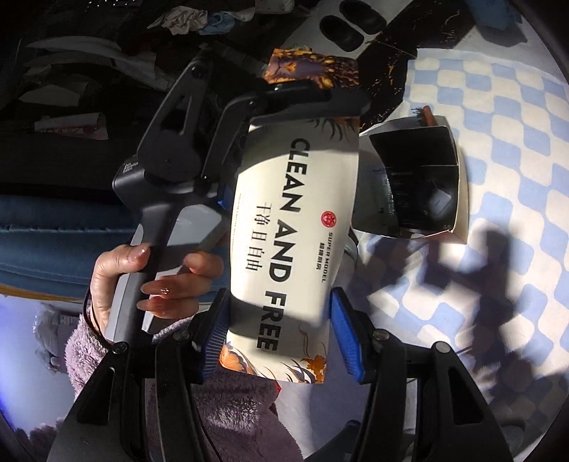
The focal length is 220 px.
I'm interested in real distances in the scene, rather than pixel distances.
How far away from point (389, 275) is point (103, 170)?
1307 millimetres

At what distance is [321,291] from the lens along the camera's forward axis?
4.49 inches

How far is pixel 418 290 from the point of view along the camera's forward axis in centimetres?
37.0

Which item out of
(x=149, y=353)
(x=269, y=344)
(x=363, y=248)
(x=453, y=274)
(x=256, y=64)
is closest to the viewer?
(x=149, y=353)

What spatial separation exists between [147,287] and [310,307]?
3.90 inches

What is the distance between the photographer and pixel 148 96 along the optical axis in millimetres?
1254

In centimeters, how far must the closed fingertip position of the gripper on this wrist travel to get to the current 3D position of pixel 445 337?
39.1

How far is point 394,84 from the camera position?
1.354 feet

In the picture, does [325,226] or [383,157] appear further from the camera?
[383,157]

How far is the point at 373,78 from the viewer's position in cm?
46.4

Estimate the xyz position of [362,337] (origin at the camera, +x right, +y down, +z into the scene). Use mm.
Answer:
(33, 38, 76)

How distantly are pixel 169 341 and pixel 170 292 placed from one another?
5.3 centimetres

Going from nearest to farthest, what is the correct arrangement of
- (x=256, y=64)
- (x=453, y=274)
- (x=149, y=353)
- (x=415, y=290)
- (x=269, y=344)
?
(x=149, y=353) < (x=269, y=344) < (x=453, y=274) < (x=415, y=290) < (x=256, y=64)

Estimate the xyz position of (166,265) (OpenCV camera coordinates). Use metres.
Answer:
(-0.072, 0.017, 0.126)

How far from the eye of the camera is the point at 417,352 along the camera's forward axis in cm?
6.4

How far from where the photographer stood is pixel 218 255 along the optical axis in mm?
132

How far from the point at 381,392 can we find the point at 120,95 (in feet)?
6.575

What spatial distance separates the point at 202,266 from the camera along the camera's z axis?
120 millimetres

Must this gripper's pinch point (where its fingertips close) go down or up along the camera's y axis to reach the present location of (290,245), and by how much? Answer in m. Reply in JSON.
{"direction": "up", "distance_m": 0.034}

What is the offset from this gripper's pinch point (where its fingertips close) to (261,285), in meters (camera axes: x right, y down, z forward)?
(-0.011, -0.013, -0.017)

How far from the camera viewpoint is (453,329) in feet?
0.952

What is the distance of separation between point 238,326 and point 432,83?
60.3 centimetres

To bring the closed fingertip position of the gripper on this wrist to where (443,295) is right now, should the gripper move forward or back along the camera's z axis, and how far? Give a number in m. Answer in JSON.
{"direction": "forward", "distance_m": 0.193}

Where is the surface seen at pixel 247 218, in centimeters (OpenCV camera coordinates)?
(-1.6, -1.1, 11.0)

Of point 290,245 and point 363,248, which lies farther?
point 363,248

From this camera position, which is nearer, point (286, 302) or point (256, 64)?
point (286, 302)

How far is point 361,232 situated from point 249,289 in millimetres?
449
